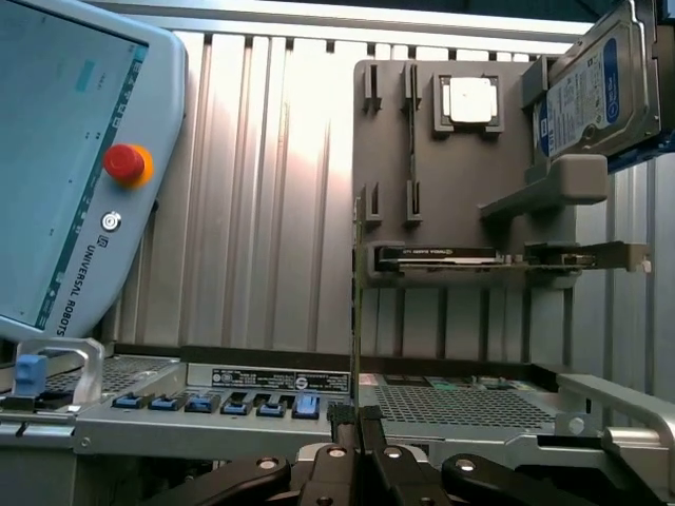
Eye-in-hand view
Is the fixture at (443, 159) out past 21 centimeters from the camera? Yep
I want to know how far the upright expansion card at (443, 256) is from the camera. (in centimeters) Around 30.9 centimeters
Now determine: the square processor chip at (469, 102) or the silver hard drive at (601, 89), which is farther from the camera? The square processor chip
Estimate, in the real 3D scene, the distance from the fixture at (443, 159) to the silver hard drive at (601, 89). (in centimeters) Around 13.4 centimeters
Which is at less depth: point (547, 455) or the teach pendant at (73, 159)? Point (547, 455)
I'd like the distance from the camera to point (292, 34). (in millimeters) Around 403 millimeters
